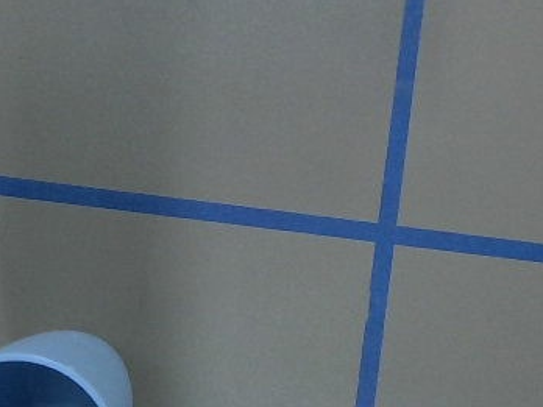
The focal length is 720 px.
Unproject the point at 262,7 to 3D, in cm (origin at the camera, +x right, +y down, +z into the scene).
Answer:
(-0.5, -10.3, 37.4)

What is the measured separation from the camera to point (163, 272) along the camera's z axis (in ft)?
1.23

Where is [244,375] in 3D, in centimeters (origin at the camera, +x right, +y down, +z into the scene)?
(-1.4, 9.0, 37.9)

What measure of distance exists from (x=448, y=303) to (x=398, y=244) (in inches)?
1.60

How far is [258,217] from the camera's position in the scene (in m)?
0.38

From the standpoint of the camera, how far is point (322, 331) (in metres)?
0.38

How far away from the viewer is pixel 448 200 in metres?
0.38

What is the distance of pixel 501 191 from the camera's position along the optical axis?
1.257 ft

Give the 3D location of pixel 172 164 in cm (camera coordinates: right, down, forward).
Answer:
(-5.2, -2.0, 37.4)

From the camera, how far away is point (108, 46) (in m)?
0.37

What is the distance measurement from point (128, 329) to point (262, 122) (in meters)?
0.13

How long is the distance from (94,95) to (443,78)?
183 millimetres

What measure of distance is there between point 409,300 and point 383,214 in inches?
1.85

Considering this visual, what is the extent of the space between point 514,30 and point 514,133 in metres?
0.05

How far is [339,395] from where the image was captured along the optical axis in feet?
1.25

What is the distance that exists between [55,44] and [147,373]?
7.02 inches

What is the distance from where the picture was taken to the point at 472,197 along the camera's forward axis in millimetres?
382

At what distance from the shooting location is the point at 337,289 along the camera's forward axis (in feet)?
1.25
